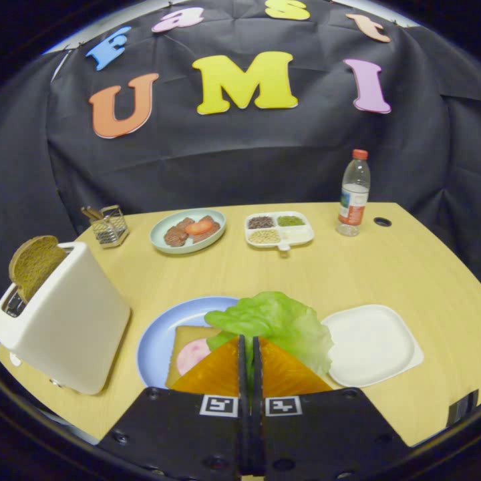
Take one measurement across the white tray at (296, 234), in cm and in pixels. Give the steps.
Physical span ≈ 16.7 cm
Edges: (244, 231), (313, 231)
Apparent span = 313 − 244 = 69 px
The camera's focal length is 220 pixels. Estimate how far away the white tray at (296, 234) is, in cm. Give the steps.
Distance = focal length × physical span ÷ apparent span = 220 × 16.7 ÷ 69 = 53.2 cm
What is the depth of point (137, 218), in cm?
67.9
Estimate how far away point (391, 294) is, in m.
0.331
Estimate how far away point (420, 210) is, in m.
0.804
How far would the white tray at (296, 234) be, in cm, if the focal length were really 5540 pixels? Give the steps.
Distance = focal length × physical span ÷ apparent span = 5540 × 16.7 ÷ 69 = 1340.8 cm
